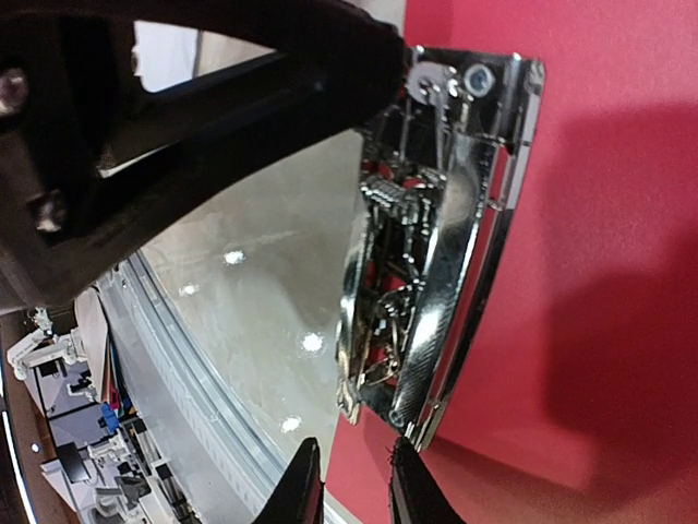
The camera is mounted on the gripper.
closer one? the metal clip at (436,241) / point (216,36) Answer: metal clip at (436,241)
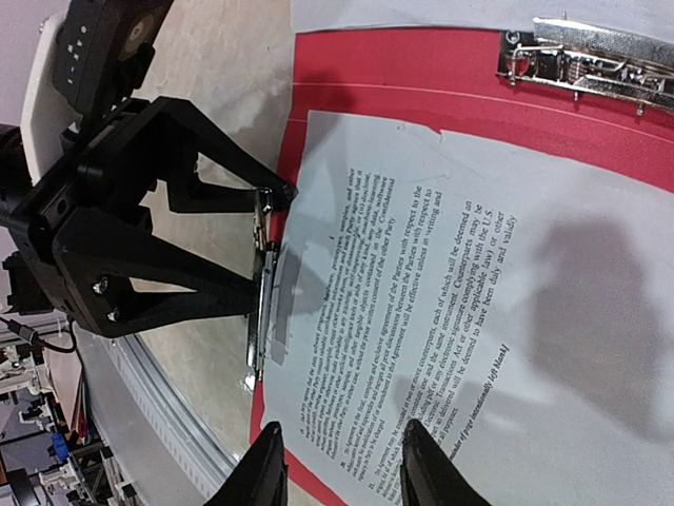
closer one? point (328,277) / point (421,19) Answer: point (421,19)
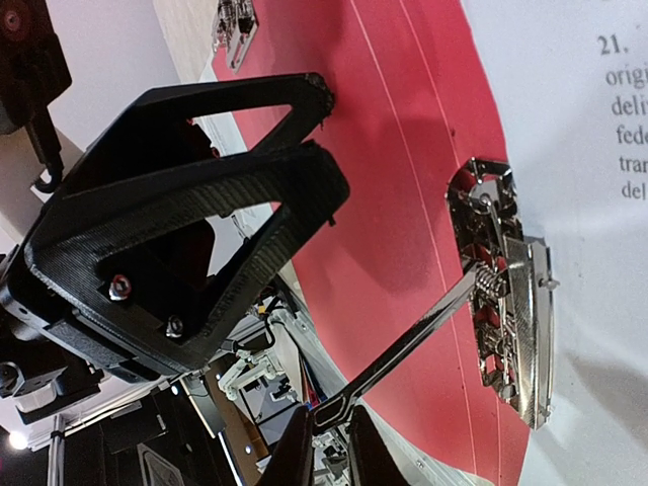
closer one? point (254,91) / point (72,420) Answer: point (254,91)
